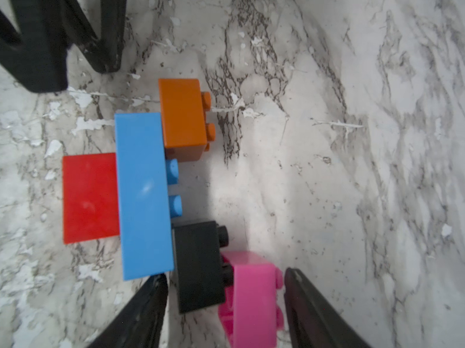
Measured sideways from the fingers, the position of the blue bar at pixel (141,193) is 0.03 meters to the left.
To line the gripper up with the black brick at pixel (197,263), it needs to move 0.01 meters to the left.
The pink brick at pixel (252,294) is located 0.02 meters from the end effector's fingertips.
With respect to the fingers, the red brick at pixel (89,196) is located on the left.
